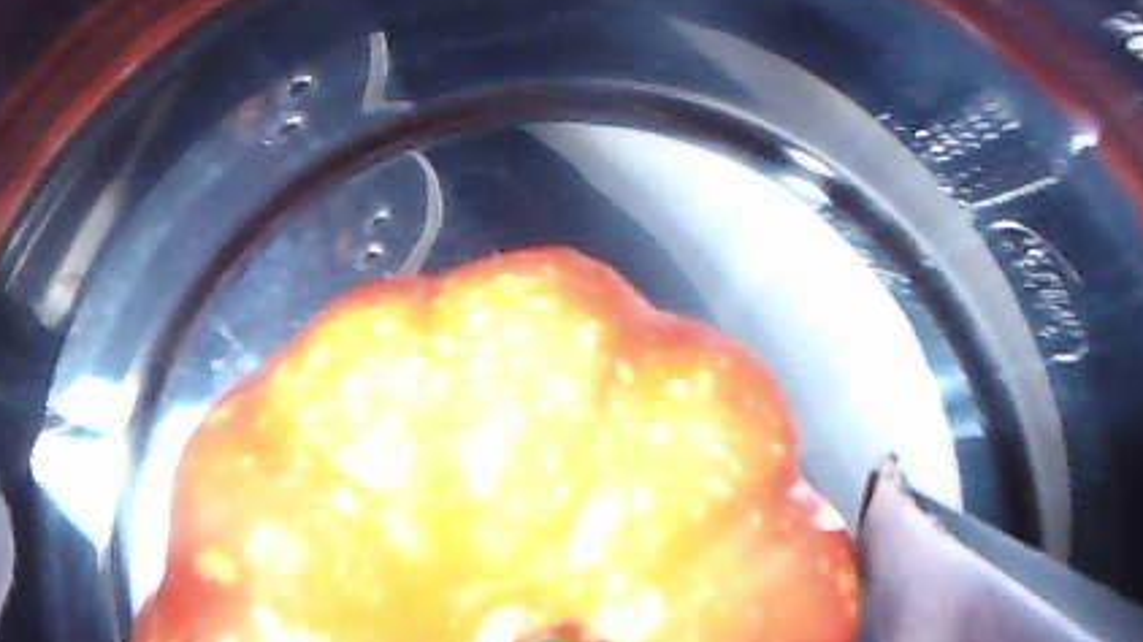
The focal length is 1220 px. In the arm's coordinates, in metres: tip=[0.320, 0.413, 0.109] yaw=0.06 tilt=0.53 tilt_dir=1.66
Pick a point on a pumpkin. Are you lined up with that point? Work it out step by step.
Pumpkin: pixel (499, 570)
Spot straight below the gripper: (437, 503)
Error right in the picture: about 0.007 m
Error up in the picture: about -0.006 m
Picture right, in the arm's axes = (cos(yaw), sin(yaw)) = (cos(0.06), sin(0.06)) = (0.998, 0.060)
Picture up, in the arm's axes = (-sin(yaw), cos(yaw)) = (-0.060, 0.998)
Move = error right * picture right + error up * picture up = 0.007 * (0.998, 0.060) + (-0.006) * (-0.060, 0.998) = (0.007, -0.006) m
New position = tip + move = (0.320, 0.413) + (0.007, -0.006) = (0.327, 0.407) m
Length of the move = sqrt(0.007^2 + (-0.006)^2) = 0.009 m
Lined up (within 0.02 m)? 0.009 < 0.02, so yes
